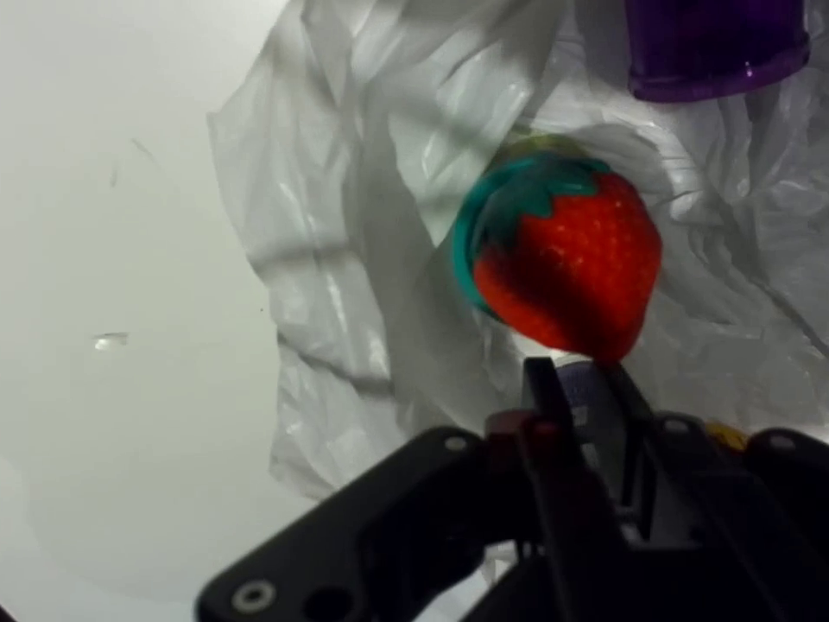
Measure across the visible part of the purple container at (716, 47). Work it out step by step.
True span ≈ 4.5 cm
Opposite edges: (629, 51), (809, 51)
Apparent span = 809 − 629 = 180 px
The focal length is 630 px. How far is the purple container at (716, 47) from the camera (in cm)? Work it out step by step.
Distance from the camera = focal length × true span ÷ apparent span = 630 × 4.5 ÷ 180 = 15.8 cm
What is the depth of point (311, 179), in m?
0.14
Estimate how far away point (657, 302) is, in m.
0.22
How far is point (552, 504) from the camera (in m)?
0.10
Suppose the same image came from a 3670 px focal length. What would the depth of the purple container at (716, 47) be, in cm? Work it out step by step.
Distance from the camera = focal length × true span ÷ apparent span = 3670 × 4.5 ÷ 180 = 91.8 cm
